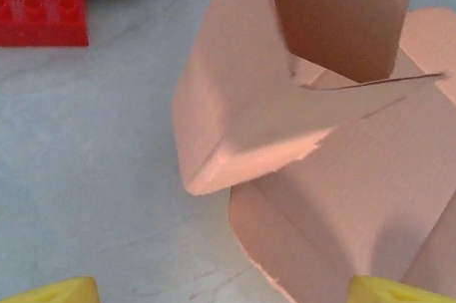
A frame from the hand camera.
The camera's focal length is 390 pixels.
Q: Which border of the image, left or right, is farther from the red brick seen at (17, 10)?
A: right
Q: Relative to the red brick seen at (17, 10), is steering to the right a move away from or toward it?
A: away from
